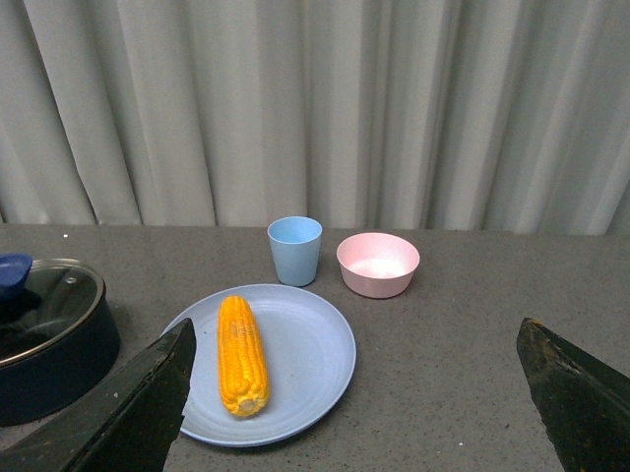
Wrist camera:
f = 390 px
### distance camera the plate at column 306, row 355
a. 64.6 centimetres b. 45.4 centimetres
b

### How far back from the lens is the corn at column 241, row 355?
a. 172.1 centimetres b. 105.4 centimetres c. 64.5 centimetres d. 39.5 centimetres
d

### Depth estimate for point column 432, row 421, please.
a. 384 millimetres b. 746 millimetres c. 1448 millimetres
a

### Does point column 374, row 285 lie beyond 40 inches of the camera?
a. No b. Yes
a

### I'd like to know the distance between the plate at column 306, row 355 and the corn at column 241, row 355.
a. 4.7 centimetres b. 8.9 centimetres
b

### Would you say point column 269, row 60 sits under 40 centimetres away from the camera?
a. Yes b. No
b

